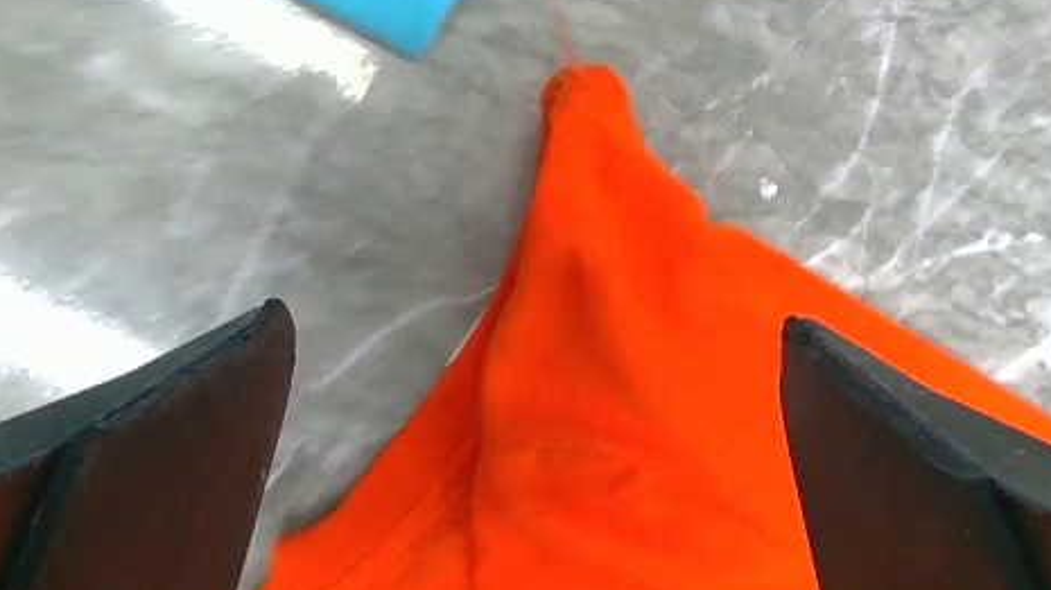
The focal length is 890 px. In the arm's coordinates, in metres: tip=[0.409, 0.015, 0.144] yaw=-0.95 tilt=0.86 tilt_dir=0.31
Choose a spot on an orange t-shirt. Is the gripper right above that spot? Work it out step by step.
Orange t-shirt: pixel (563, 573)
Spot straight below the gripper: (413, 255)
Error right in the picture ≈ 0.047 m
Error up in the picture ≈ -0.103 m
Picture right, in the arm's axes = (cos(yaw), sin(yaw)) = (cos(-0.95), sin(-0.95)) = (0.582, -0.813)
Picture up, in the arm's axes = (-sin(yaw), cos(yaw)) = (0.813, 0.582)
Move = error right × picture right + error up × picture up = 0.047 × (0.582, -0.813) + (-0.103) × (0.813, 0.582) = (-0.056, -0.098) m
Goal = tip + move = (0.409, 0.015) + (-0.056, -0.098) = (0.353, -0.083) m
Distance to move = √((-0.056)² + (-0.098)²) = 0.113 m
Lined up (within 0.02 m)? 0.113 ≥ 0.02, so no
